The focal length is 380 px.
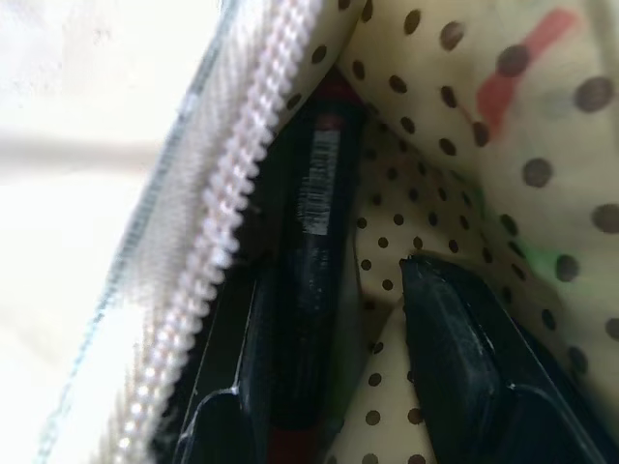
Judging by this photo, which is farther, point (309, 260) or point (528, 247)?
point (309, 260)

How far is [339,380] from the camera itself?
10.0 centimetres

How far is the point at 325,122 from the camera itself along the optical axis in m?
0.089

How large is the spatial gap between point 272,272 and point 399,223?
0.039 meters

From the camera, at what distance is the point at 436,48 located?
0.208 feet

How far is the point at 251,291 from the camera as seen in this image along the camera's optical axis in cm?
7.0

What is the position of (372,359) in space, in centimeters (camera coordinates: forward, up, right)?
(9.8, -3.3, 1.7)

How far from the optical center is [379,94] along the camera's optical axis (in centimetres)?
7.8

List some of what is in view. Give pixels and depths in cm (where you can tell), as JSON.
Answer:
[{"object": "pale zipper", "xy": [233, 222]}, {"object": "slim dark marker", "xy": [309, 291], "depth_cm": 9.3}]

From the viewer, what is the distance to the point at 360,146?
0.096m

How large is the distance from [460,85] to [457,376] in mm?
48

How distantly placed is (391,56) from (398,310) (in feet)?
0.202

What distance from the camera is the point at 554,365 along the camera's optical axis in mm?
61

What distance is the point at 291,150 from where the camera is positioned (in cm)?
9.4

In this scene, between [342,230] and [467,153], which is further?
[342,230]

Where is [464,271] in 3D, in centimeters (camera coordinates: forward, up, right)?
(8.1, -0.8, 3.4)

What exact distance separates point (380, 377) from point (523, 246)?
0.047 m
